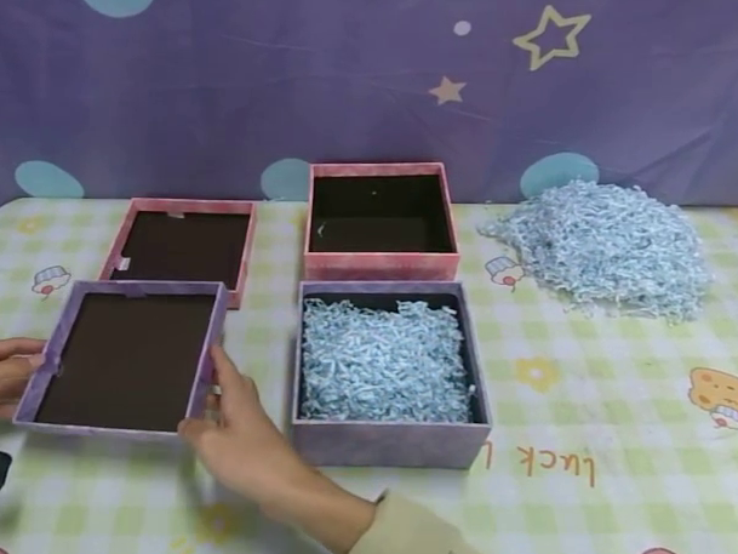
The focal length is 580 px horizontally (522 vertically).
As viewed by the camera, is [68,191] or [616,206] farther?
[68,191]

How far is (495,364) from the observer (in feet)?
1.913

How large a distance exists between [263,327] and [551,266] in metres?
0.308

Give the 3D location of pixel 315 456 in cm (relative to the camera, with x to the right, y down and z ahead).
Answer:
(-4.3, 15.6, 46.6)

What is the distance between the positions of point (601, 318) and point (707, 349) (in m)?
0.094

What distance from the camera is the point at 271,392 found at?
54.5 centimetres

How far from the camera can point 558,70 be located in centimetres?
56.5

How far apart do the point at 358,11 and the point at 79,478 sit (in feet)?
1.685

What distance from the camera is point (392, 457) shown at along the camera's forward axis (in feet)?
1.573

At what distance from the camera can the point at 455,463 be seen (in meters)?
0.492

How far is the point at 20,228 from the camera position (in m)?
0.657

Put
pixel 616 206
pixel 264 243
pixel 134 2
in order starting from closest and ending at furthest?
pixel 134 2 < pixel 616 206 < pixel 264 243

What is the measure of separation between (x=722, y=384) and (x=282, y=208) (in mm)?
487

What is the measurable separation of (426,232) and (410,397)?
264 millimetres

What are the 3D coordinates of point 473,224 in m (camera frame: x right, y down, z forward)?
(0.122, -0.070, 0.702)

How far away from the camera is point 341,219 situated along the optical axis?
684 millimetres

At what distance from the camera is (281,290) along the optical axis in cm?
63.4

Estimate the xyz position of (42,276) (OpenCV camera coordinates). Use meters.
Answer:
(-0.369, 0.001, 0.618)

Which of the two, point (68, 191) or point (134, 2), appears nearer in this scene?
point (134, 2)

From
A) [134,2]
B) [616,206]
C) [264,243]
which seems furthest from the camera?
[264,243]

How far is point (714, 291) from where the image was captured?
64.6 centimetres

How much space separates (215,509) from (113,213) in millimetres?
415
